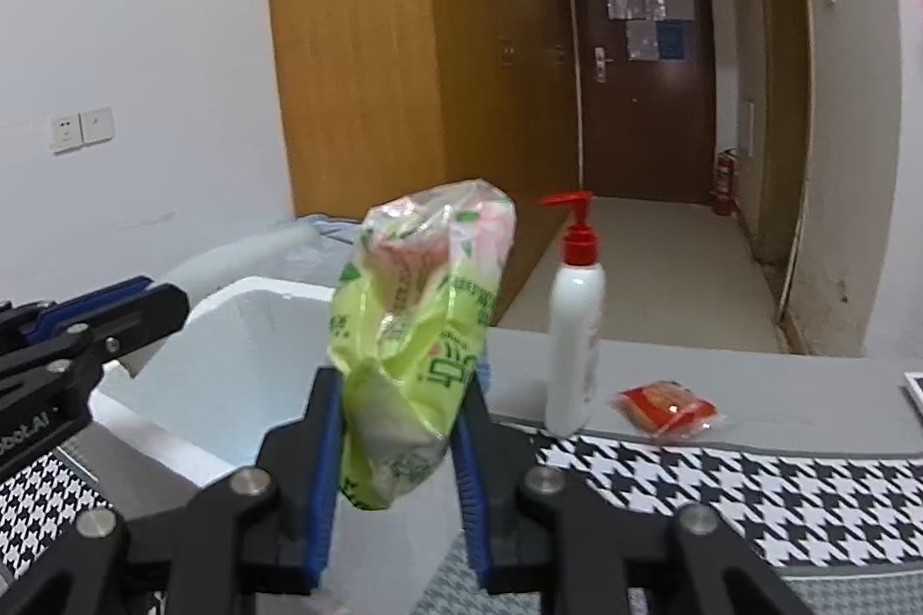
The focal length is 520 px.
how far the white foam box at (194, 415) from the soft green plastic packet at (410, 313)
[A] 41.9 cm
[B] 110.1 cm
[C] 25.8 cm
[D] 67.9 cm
C

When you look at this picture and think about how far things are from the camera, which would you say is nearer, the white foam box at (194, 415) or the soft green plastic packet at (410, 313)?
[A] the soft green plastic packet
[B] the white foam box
A

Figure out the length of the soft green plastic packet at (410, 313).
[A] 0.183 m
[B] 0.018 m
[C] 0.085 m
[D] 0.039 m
C

